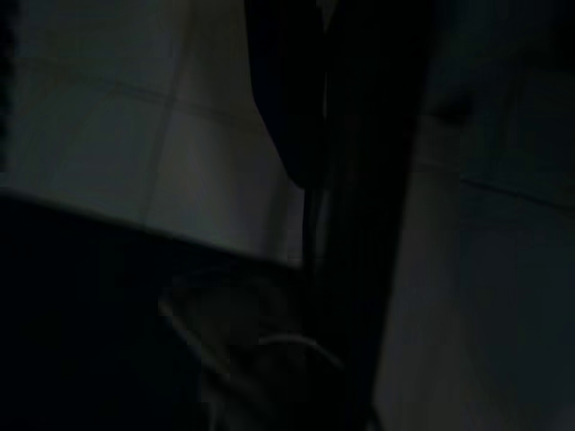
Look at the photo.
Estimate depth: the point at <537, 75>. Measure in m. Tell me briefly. The depth of the point at <537, 75> is 0.742 m.
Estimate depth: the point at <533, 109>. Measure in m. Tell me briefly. The depth of the point at <533, 109> is 0.738 m.
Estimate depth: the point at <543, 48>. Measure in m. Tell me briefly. The depth of the point at <543, 48> is 0.742 m.
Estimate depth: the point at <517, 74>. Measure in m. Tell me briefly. The depth of the point at <517, 74> is 0.740 m.
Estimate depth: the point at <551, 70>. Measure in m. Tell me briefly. The depth of the point at <551, 70> is 0.744 m.
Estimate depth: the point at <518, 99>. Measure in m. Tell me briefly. The depth of the point at <518, 99> is 0.738 m.
